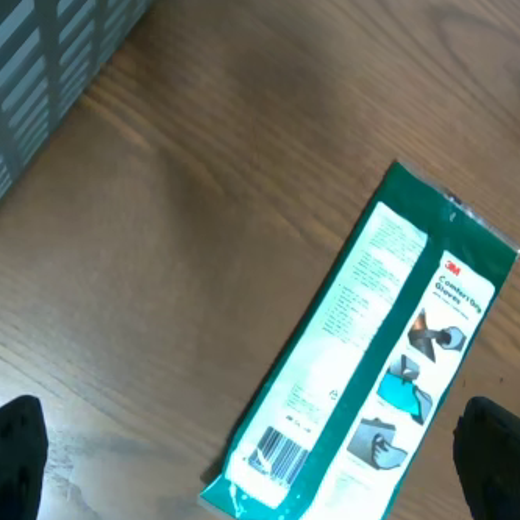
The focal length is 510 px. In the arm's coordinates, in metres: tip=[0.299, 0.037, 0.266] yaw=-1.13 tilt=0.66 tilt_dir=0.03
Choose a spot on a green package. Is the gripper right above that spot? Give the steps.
Green package: pixel (338, 420)
Spot straight below the gripper: (133, 345)
Offset right in the image ≈ 0.148 m
Offset up in the image ≈ -0.056 m
Image right, in the arm's axes = (cos(yaw), sin(yaw)) = (cos(-1.13), sin(-1.13)) = (0.427, -0.904)
Image up, in the arm's axes = (-sin(yaw), cos(yaw)) = (0.904, 0.427)
Move = offset right × image right + offset up × image up = 0.148 × (0.427, -0.904) + (-0.056) × (0.904, 0.427) = (0.013, -0.158) m
Target = tip + move = (0.299, 0.037) + (0.013, -0.158) = (0.312, -0.121) m
Distance to move = √(0.013² + (-0.158)²) = 0.159 m
Lined up (within 0.02 m)? 0.159 ≥ 0.02, so no
